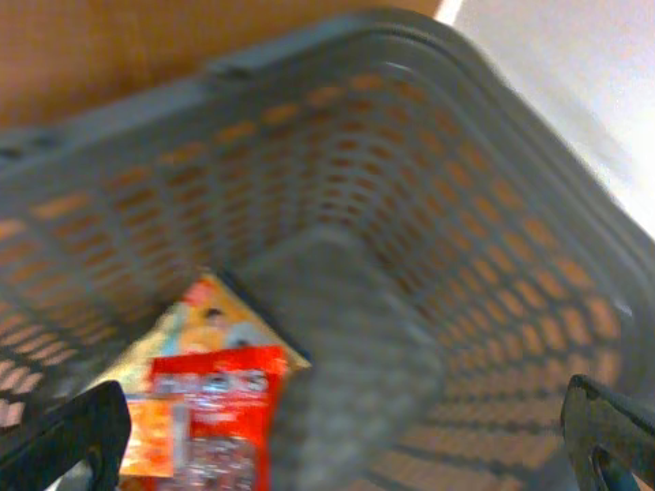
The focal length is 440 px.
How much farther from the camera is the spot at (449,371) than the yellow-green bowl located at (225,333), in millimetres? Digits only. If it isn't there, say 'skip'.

skip

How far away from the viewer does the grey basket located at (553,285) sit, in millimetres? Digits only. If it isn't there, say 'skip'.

303

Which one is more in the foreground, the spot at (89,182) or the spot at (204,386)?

spot at (89,182)

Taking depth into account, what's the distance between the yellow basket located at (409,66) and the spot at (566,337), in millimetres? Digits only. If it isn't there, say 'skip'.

skip

